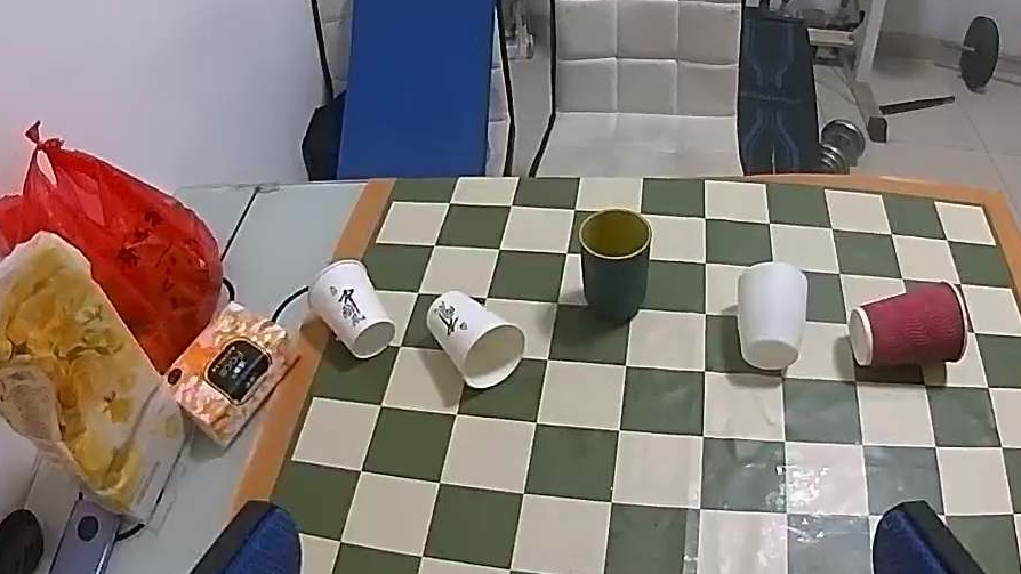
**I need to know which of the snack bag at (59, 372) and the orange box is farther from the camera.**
The orange box.

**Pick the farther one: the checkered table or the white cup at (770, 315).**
The white cup.

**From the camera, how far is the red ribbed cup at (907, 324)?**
26in.

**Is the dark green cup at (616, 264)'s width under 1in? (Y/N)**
N.

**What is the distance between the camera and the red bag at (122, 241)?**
25in.

